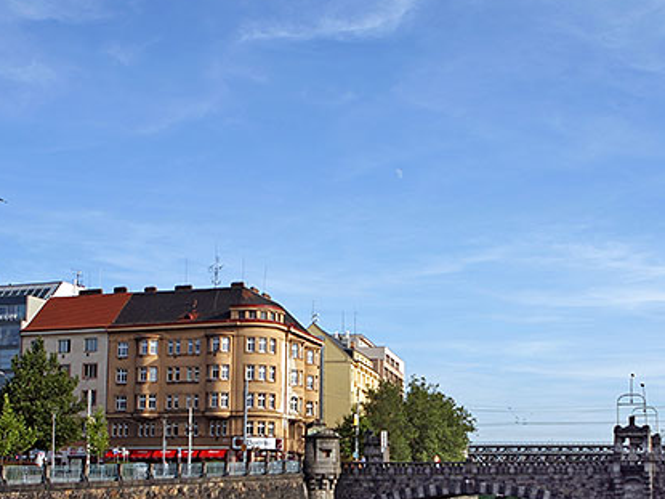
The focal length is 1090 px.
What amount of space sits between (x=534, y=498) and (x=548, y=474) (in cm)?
183

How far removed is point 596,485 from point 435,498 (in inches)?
417

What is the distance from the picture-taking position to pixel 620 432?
2684 inches

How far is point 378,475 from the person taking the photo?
7205cm

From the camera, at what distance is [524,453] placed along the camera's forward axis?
71.6 m

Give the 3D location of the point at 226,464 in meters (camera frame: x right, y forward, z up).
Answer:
(-6.29, 64.65, -12.82)

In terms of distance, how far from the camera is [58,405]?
79.9 metres

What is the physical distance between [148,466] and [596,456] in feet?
96.2

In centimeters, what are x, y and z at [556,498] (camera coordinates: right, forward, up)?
(1450, 6869, -1605)

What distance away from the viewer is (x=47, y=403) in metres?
79.3

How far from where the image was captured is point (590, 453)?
71.5m

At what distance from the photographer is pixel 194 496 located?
195 ft

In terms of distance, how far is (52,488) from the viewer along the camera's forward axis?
49.9m

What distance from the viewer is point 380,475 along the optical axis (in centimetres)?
7199

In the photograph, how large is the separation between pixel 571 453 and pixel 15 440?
37.2 m

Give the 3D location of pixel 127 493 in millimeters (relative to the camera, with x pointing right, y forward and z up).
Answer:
(-10290, 54721, -12263)

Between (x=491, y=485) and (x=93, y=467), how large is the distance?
2754cm
